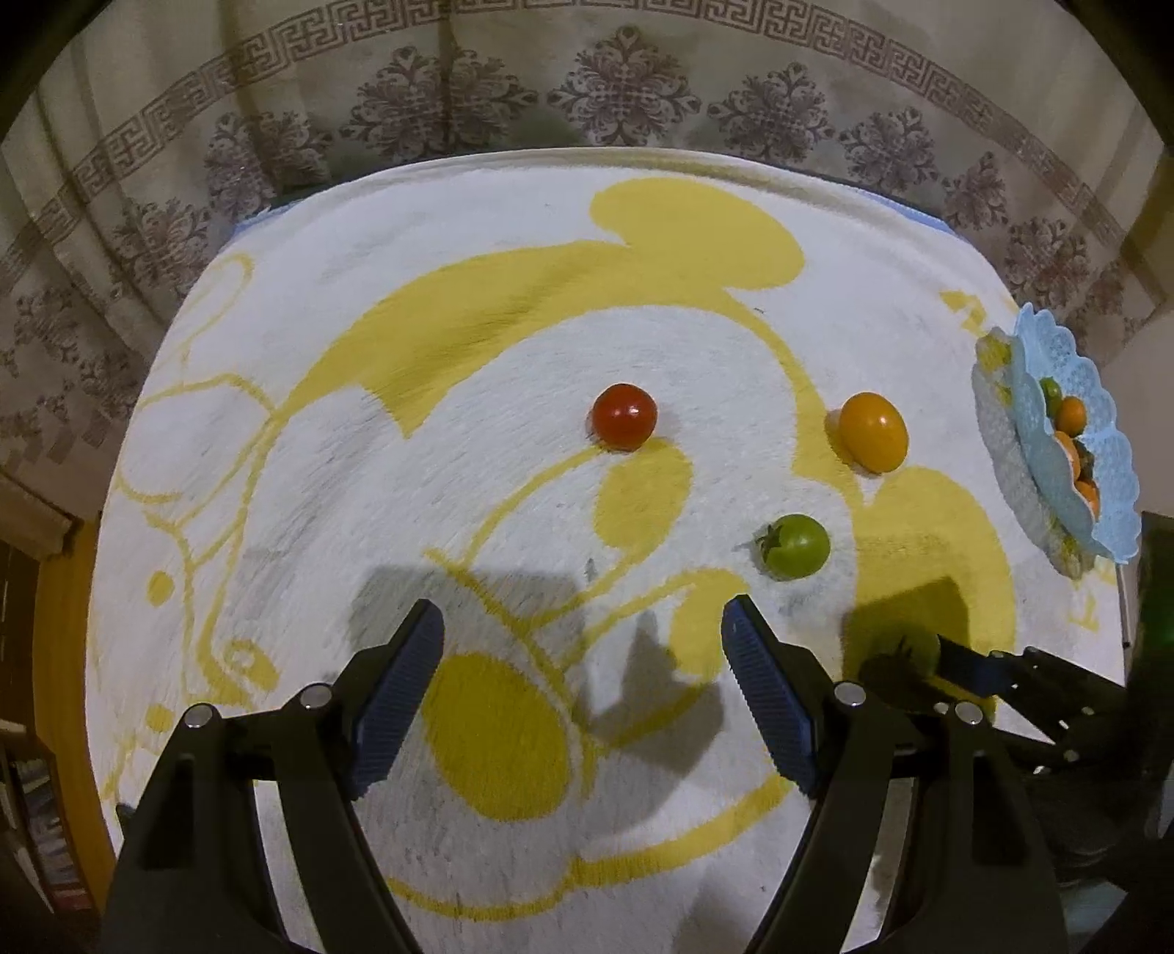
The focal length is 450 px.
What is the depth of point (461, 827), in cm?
13.8
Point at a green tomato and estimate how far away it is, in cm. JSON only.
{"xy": [797, 544], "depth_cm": 17.0}
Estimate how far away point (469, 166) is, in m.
0.29
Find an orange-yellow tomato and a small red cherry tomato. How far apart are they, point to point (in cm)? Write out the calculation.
Orange-yellow tomato: pixel (874, 435), depth ~ 18.7 cm
Small red cherry tomato: pixel (621, 412), depth ~ 19.0 cm
Difference across the image ~ 12.6 cm
Depth difference = 19.0 - 18.7 = 0.3 cm
Straight-line distance = sqrt(difference across the image**2 + depth difference**2) = sqrt(12.6**2 + 0.3**2) = 12.6 cm
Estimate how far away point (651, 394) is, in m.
0.22
